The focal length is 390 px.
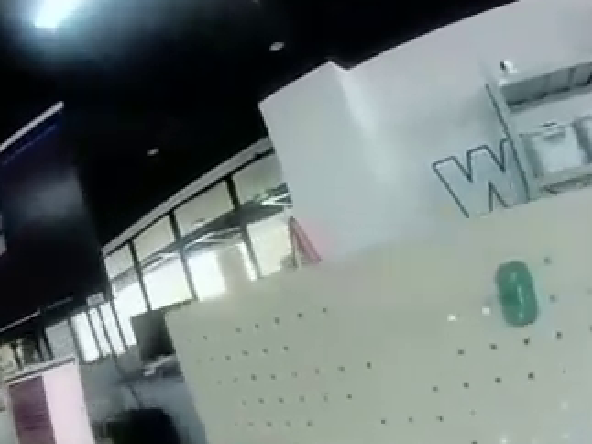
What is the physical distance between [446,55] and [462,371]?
2.839 m

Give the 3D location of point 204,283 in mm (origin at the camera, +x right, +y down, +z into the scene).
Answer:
(-1120, 738, 4628)

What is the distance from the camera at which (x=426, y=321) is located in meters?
0.267

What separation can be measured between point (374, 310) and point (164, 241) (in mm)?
5058

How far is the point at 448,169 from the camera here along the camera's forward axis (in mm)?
2584

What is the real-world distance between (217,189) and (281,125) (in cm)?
164.1

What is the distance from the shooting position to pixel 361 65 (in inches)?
115.06

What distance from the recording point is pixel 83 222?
50.9cm

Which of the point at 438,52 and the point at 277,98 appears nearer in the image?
the point at 438,52

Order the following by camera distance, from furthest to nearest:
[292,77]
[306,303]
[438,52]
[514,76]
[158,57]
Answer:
[292,77], [438,52], [158,57], [514,76], [306,303]

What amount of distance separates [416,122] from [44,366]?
2.701 meters

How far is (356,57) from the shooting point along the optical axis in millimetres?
2900

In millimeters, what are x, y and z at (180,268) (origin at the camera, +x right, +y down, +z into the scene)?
(-1487, 577, 4847)

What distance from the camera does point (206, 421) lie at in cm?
40.7

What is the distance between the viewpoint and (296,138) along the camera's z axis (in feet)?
9.872

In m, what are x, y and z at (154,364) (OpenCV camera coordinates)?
(-1.106, 1.084, 2.744)

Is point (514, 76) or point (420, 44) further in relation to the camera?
point (420, 44)

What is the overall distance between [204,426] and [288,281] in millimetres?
232

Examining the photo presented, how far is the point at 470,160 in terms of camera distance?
249.4 cm

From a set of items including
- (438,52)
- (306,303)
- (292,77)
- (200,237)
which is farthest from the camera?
(200,237)

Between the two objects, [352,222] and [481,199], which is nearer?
[481,199]

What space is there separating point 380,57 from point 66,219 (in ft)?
9.322

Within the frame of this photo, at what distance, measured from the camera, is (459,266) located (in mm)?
253
